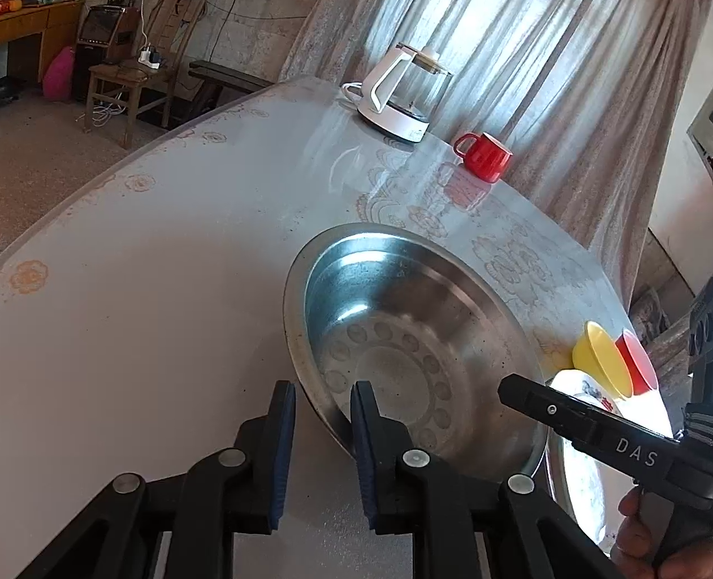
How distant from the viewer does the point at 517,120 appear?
154.2cm

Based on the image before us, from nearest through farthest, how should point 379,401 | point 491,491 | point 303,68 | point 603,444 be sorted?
point 491,491, point 603,444, point 379,401, point 303,68

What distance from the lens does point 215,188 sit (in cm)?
26.3

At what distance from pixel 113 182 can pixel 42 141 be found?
1.909m

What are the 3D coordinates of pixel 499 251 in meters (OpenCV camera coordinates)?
(0.201, -0.053, 0.456)

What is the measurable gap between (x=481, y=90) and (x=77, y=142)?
2.154 metres

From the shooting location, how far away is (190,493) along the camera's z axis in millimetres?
59

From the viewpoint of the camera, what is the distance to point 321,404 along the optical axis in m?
0.118

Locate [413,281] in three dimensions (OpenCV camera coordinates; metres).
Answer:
(0.038, -0.006, 0.232)

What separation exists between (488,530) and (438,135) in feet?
6.222

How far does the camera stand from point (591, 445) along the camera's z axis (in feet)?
0.357

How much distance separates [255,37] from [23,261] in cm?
199.4

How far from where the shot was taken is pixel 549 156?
1561 mm

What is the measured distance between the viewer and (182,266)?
197 mm

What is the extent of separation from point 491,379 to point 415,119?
49.6 centimetres

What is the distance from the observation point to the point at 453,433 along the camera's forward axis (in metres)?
0.198

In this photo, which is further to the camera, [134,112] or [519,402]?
[134,112]

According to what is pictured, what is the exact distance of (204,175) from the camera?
26.9 cm

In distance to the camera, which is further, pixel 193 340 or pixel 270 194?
pixel 270 194

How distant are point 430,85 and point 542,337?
17.78 inches

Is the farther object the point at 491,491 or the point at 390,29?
the point at 390,29

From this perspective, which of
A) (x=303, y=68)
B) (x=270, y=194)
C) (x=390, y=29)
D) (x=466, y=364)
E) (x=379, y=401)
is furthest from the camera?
(x=303, y=68)

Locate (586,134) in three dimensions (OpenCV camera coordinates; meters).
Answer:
(1.239, -0.816, 1.415)
